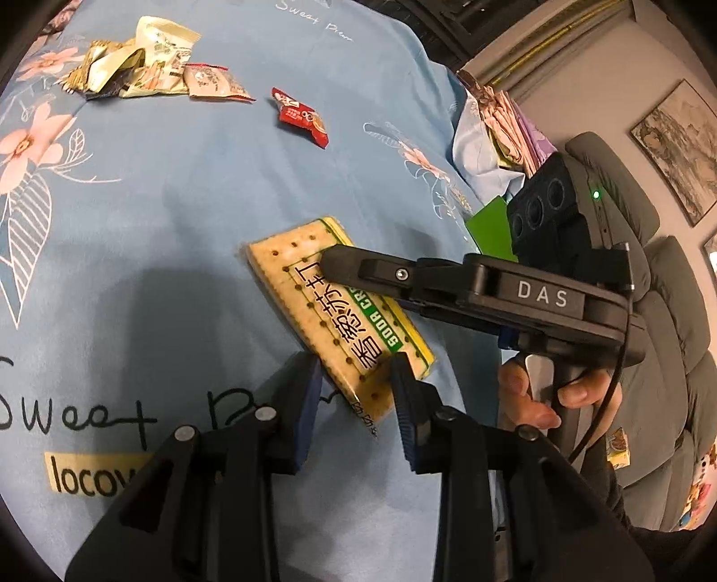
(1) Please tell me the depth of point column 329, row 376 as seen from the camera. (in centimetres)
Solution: Roughly 12.3 centimeters
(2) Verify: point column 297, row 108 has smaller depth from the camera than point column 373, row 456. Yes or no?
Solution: No
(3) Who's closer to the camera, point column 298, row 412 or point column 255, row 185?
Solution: Point column 298, row 412
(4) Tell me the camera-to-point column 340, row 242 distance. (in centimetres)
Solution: Roughly 14.5 centimeters
